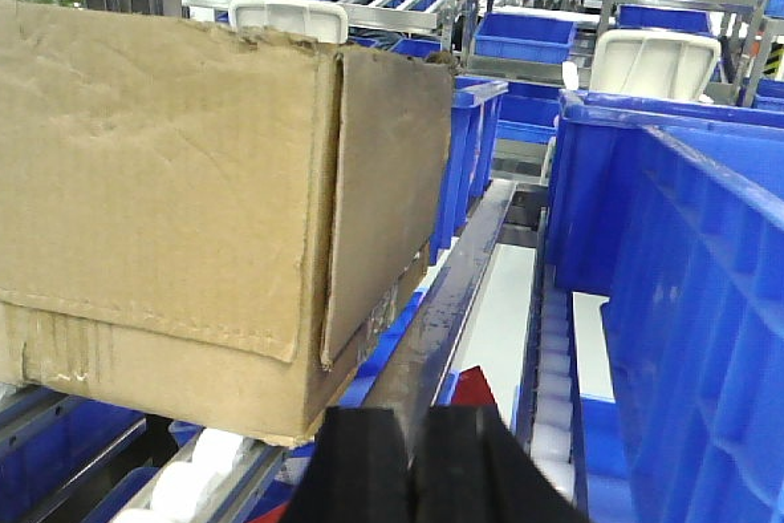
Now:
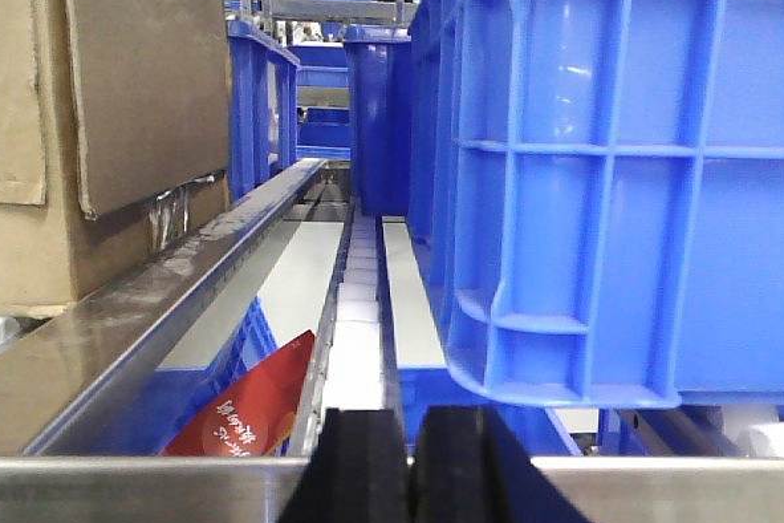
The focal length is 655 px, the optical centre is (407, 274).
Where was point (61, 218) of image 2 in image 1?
[303, 368]
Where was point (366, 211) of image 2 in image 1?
[559, 284]
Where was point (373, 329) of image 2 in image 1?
hidden
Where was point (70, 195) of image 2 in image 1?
[313, 348]
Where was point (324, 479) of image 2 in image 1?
on the gripper
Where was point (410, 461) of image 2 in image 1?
on the gripper
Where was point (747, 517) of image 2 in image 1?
out of view
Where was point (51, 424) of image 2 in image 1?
out of view
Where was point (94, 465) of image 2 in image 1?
out of view
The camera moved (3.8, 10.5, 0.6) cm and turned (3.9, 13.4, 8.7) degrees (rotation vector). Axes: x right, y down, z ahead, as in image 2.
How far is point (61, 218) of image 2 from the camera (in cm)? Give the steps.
In image 1: (303, 368)
Lens distortion: small
Without the rotation = (303, 368) rotated by (-3.9, -13.4, -8.7) degrees = (155, 450)
Shift in y = 450 − 218 = 232 px
Pixels from centre = 450 − 274 = 176 px
Depth = (focal length × move down − pixels from centre × move ahead) / shift = (655 × 10.5 − 176 × 0.6) / 232 = (6877.5 − 105.6) / 232 = 6771.9 / 232 = 29.2 cm
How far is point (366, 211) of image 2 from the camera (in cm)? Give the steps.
In image 1: (559, 284)
Lens distortion: small
Without the rotation = (559, 284) rotated by (-3.9, -13.4, -8.7) degrees = (407, 317)
Shift in y = 317 − 211 = 106 px
Pixels from centre = 317 − 274 = 43 px
Depth = (focal length × move down − pixels from centre × move ahead) / shift = (655 × 10.5 − 43 × 0.6) / 106 = (6877.5 − 25.8) / 106 = 6851.7 / 106 = 64.6 cm
